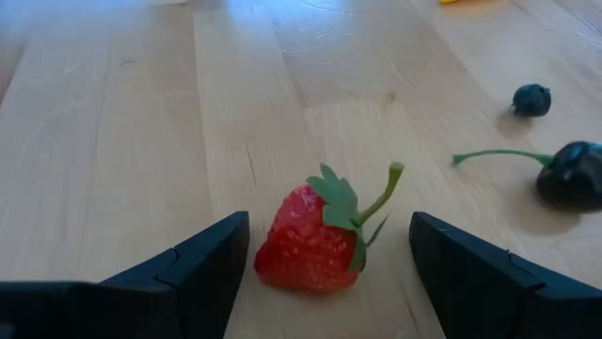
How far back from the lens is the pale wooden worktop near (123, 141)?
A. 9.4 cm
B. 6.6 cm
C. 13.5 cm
C. 13.5 cm
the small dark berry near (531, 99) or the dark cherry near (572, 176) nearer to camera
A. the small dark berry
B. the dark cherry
B. the dark cherry
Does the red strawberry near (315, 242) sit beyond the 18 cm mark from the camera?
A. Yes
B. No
B. No
